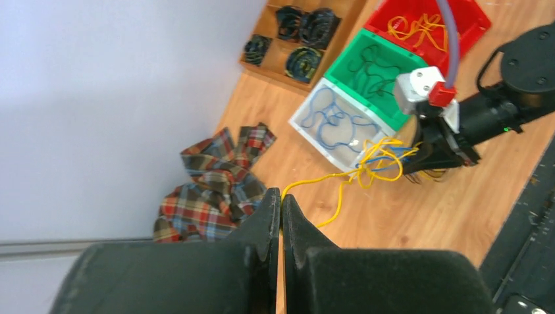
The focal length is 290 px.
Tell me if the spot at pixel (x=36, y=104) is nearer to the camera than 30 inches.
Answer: yes
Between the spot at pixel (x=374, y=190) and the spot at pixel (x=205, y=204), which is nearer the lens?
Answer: the spot at pixel (x=374, y=190)
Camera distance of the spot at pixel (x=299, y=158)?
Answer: around 26.5 inches
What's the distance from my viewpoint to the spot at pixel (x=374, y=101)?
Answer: around 23.3 inches
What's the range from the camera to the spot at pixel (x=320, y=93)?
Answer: around 23.5 inches
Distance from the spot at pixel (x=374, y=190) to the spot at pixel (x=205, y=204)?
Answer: around 16.5 inches
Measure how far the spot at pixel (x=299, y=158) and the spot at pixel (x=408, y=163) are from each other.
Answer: around 11.8 inches
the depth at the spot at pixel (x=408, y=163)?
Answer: around 16.1 inches
